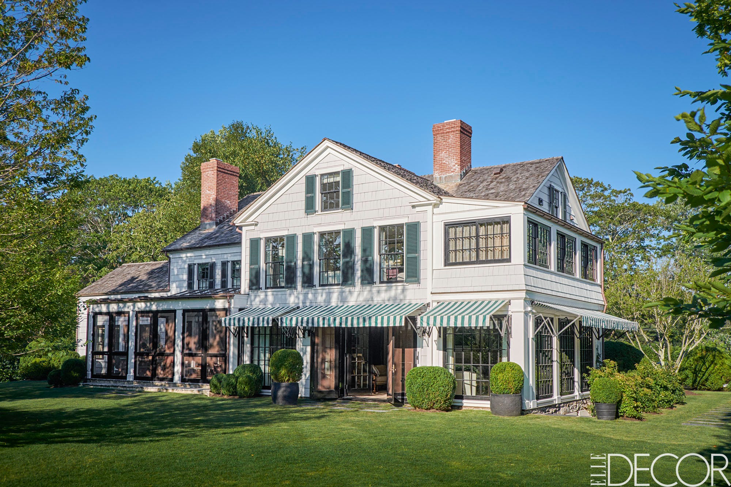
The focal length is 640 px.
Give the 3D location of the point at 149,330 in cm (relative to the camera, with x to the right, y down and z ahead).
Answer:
(-901, 364, 2655)

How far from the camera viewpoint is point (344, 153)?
2270 cm

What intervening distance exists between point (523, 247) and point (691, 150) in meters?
13.6

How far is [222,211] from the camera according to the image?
29797 mm

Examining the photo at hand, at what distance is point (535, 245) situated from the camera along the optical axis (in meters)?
19.9

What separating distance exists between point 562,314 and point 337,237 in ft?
26.4

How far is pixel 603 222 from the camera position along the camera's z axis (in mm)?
46094

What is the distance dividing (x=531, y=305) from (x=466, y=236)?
2.94m

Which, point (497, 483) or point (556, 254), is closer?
point (497, 483)

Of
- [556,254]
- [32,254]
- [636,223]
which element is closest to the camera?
[32,254]

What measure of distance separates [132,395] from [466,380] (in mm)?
12452

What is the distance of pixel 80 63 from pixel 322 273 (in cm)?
1036

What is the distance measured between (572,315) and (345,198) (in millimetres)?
8596

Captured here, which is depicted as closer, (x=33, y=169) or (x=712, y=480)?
(x=712, y=480)

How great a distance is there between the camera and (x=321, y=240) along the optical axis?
23219mm

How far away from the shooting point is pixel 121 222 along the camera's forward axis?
56.4 metres

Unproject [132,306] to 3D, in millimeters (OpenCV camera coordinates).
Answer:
(-9764, 2654, 26734)

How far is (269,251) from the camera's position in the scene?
2453 cm

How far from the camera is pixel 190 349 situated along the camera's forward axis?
25359 mm

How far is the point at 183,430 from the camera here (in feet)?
47.7

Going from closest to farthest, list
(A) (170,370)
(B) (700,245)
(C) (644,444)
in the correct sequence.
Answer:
(B) (700,245) → (C) (644,444) → (A) (170,370)

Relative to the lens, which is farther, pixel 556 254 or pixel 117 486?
pixel 556 254

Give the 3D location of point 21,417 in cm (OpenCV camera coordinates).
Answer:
(-910, 461, 1683)
